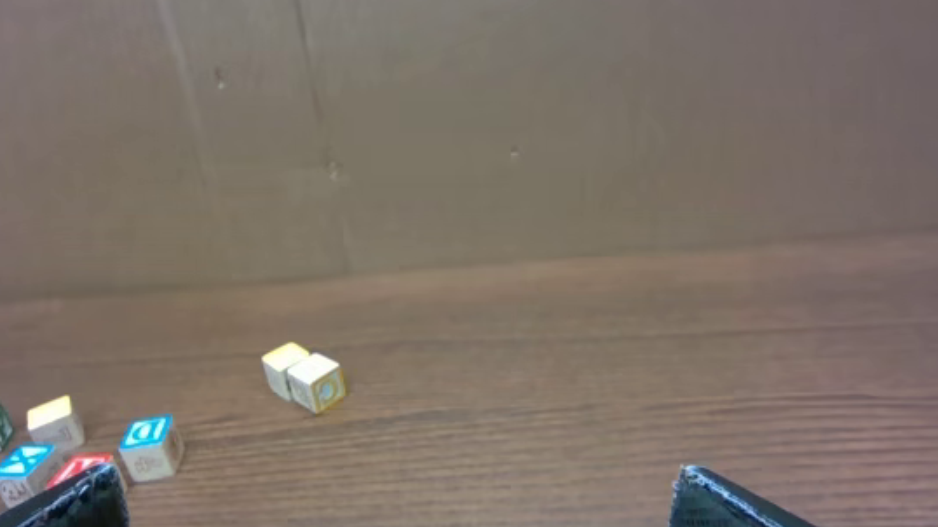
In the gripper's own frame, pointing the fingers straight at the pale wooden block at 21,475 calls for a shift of 0.245 m left and 0.192 m down.
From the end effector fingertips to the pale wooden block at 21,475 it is 0.376 m.
